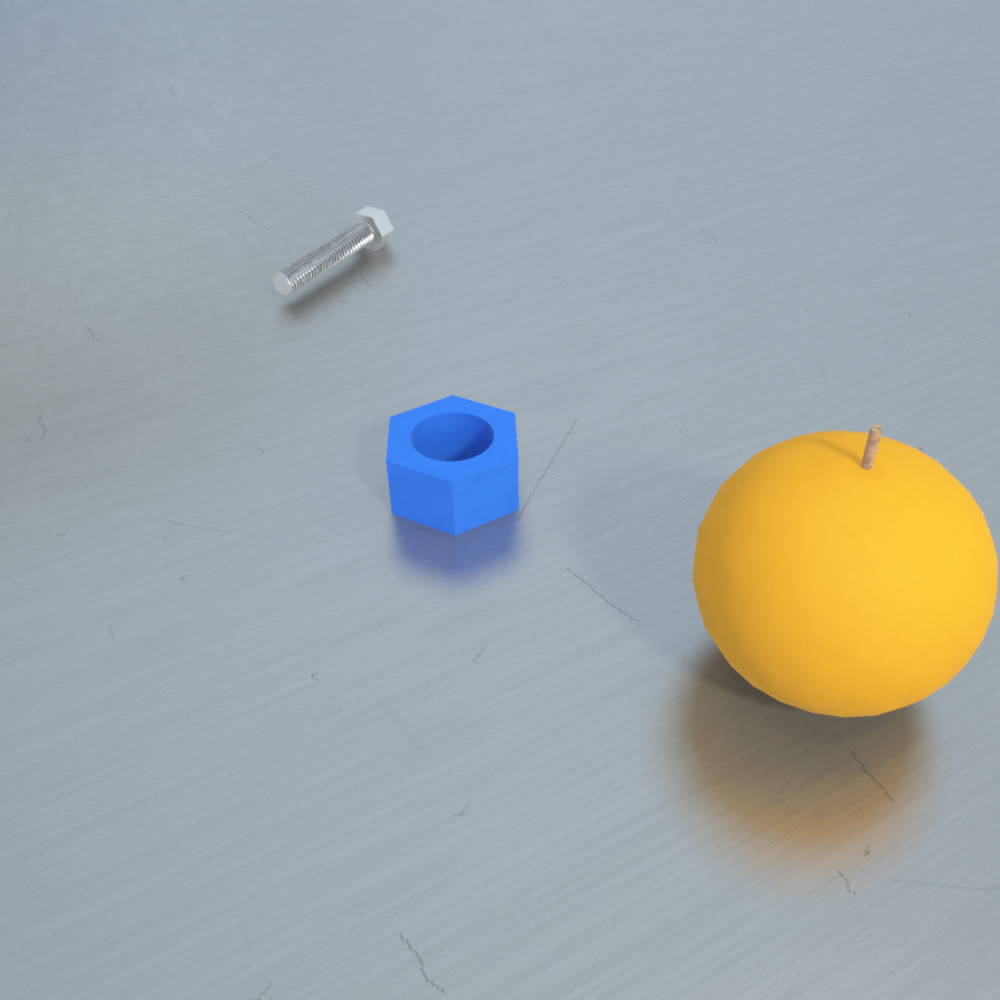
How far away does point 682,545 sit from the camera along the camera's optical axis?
29.7cm

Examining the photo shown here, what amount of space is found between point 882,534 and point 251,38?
64.4 centimetres

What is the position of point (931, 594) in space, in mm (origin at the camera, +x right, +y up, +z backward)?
(88, -19, -210)

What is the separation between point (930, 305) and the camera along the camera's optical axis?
403mm

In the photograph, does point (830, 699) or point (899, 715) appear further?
point (899, 715)

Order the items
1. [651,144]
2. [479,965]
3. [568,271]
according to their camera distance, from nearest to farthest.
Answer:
[479,965], [568,271], [651,144]

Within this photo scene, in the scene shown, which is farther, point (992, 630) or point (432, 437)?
point (432, 437)

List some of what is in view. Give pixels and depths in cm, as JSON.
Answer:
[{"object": "nut", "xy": [454, 484], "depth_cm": 29.0}]

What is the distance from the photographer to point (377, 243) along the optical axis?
1.461 feet

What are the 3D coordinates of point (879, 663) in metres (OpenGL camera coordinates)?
(0.079, -0.034, -0.213)

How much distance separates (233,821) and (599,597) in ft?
0.364

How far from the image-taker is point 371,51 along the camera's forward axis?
2.227 feet

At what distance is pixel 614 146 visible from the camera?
21.25 inches

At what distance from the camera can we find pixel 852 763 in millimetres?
238

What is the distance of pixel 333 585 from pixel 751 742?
0.120 metres

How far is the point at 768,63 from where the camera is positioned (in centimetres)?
64.4

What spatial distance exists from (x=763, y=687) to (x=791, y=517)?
0.141 feet

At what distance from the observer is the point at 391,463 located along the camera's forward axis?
29.7cm
